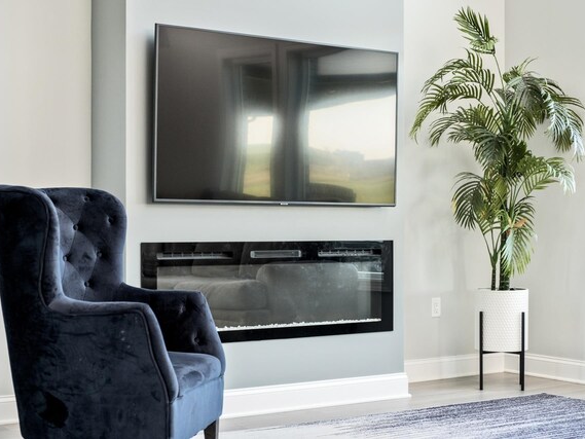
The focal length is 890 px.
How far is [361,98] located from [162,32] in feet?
3.85

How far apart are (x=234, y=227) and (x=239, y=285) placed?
0.29 m

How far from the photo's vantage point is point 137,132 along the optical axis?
4.15m

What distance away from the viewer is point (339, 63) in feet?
15.4

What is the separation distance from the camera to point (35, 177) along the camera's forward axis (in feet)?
14.0

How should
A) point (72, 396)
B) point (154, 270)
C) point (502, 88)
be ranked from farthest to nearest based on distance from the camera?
point (502, 88) > point (154, 270) > point (72, 396)

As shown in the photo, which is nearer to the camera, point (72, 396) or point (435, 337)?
point (72, 396)

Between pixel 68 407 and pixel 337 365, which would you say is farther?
pixel 337 365

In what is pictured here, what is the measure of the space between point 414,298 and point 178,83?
7.00 ft

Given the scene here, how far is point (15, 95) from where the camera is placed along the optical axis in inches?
167

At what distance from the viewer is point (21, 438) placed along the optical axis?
3.88 metres

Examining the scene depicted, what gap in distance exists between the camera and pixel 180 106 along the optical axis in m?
4.20

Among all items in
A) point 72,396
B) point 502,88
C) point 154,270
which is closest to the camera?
point 72,396

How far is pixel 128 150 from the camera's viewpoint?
13.6 feet

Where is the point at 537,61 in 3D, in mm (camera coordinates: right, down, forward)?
(1594, -1032, 5760)

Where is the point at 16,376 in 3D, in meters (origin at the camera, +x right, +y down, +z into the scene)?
(-0.94, 0.54, 3.03)

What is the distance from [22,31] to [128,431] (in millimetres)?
2232

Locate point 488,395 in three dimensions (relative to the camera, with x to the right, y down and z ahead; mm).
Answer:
(1098, 983, 4948)

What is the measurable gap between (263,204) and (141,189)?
2.07ft

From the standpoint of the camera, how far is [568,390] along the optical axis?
5.12 metres

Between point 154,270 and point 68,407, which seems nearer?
point 68,407

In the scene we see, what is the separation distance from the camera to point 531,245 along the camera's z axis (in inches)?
222

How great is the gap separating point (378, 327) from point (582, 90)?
1996 millimetres
